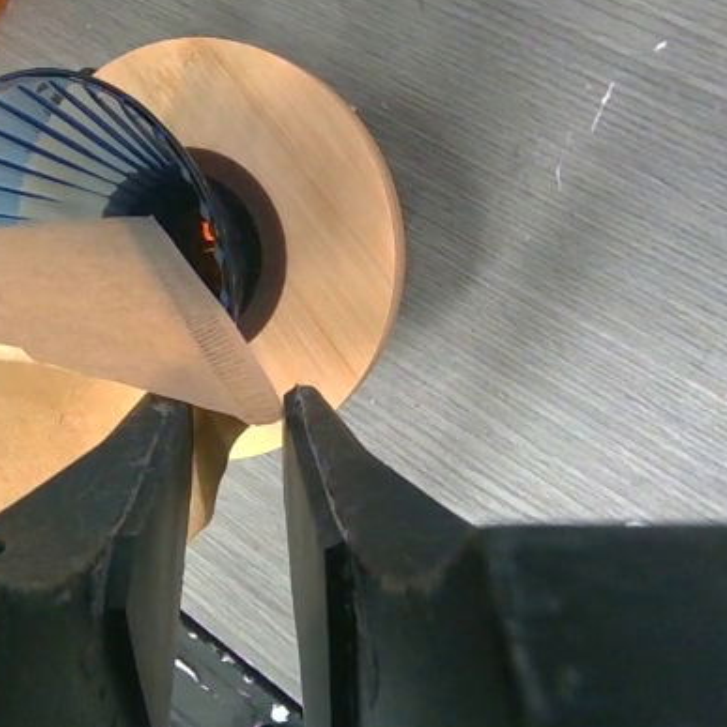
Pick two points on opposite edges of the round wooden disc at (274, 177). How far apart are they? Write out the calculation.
Physical size ~ 9.9 cm
Edges: (196, 38), (376, 357)
Size in pixels = sqrt((376 - 196)**2 + (357 - 38)**2) = 366 px
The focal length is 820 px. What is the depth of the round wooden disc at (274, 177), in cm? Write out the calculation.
Depth = focal length * physical size / size in pixels = 820 * 9.9 / 366 = 22.2 cm
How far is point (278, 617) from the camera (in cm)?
34.5
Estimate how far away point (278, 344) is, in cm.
22.3
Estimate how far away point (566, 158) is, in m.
0.28
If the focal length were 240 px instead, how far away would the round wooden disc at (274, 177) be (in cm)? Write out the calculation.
Depth = focal length * physical size / size in pixels = 240 * 9.9 / 366 = 6.5 cm
